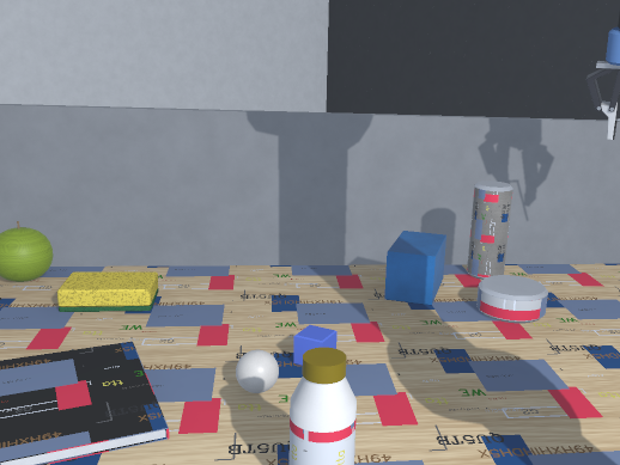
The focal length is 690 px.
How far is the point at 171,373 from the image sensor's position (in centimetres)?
68.2

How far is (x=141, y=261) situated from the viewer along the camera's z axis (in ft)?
3.73

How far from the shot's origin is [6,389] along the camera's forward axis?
630 millimetres

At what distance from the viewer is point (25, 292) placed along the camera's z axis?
892 mm

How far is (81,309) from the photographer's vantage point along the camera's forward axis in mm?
830

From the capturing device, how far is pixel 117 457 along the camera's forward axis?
1.793 feet

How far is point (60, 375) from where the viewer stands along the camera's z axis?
0.65 meters

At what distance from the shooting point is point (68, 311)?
0.83 metres

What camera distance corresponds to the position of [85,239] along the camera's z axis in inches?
44.15
